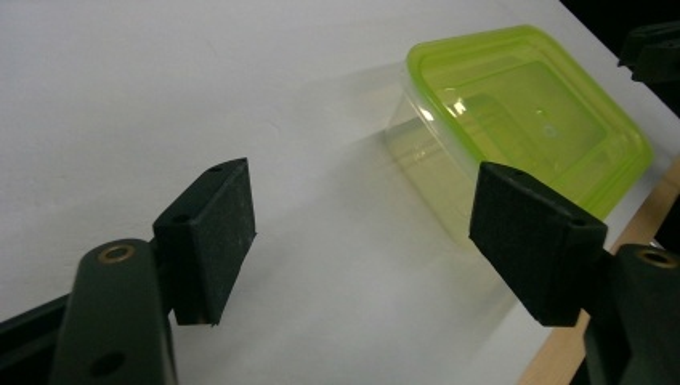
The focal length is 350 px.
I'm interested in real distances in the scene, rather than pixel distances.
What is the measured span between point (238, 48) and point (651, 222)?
13.37 inches

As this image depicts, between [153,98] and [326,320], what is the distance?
0.122 metres

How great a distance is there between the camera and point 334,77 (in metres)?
0.208

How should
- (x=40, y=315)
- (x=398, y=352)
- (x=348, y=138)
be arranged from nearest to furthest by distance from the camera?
(x=40, y=315) → (x=398, y=352) → (x=348, y=138)

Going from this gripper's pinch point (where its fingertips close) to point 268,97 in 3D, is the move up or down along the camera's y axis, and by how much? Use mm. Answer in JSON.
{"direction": "up", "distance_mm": 45}

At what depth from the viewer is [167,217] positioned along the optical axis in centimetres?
7.3

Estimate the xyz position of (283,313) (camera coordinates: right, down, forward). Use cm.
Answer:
(-2.2, 4.6, 13.4)

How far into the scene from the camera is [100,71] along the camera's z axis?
150 millimetres

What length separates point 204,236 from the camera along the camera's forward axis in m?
0.074

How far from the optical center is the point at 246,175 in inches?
3.93

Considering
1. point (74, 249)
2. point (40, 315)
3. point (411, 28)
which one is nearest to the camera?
point (40, 315)

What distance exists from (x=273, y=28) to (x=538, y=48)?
0.170 metres

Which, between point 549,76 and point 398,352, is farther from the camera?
point 549,76

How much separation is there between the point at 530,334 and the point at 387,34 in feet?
0.694

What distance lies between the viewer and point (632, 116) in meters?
0.360

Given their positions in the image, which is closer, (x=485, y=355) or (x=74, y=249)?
(x=74, y=249)

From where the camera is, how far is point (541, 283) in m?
0.080

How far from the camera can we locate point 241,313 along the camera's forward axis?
12.8 cm

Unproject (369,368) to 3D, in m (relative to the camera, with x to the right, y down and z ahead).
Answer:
(0.012, 0.069, 0.137)

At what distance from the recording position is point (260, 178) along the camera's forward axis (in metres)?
0.157

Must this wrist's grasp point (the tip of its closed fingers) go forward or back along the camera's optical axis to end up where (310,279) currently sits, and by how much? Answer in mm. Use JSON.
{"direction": "forward", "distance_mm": 37}

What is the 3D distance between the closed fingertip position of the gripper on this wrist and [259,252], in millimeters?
58

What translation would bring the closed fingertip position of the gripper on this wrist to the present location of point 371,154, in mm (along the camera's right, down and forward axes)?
(12, -16, 84)

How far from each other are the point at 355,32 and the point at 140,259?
21.5cm

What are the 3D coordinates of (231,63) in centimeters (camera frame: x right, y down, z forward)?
(-5.7, -6.8, 18.1)

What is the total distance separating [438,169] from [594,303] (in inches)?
5.45

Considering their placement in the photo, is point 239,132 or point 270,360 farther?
point 239,132
